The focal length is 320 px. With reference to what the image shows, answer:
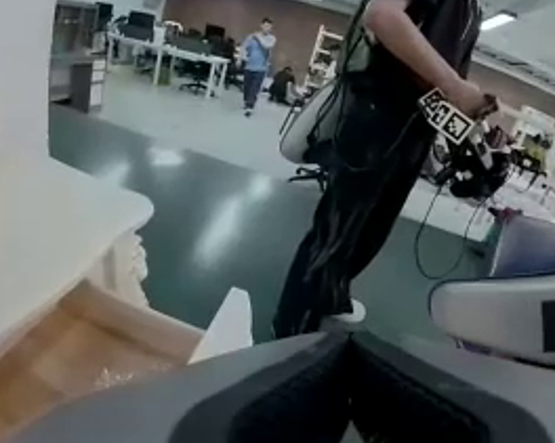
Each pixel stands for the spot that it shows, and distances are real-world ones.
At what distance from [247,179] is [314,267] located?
1.777 metres

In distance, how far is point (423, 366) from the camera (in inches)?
3.06

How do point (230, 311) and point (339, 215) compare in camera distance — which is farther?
point (339, 215)

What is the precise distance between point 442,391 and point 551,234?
3.661 ft

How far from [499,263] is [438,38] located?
2.099ft

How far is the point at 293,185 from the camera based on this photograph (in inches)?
110.80

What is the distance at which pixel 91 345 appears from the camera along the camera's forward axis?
432 mm

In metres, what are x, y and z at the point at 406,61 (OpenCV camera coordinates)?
(0.297, -0.379, 0.647)

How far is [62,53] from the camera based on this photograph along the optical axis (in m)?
3.096

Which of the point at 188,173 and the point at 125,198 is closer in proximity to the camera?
the point at 125,198

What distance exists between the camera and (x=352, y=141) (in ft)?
2.831

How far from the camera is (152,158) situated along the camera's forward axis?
2.657 meters

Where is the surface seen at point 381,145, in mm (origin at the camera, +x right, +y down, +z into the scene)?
(288, -211, 834)

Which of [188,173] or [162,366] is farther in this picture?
[188,173]

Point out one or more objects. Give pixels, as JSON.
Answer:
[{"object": "drawer", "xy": [19, 378]}]

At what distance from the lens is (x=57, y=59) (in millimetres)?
2994

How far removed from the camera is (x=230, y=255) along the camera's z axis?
1781 millimetres

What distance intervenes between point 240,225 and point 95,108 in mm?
2856
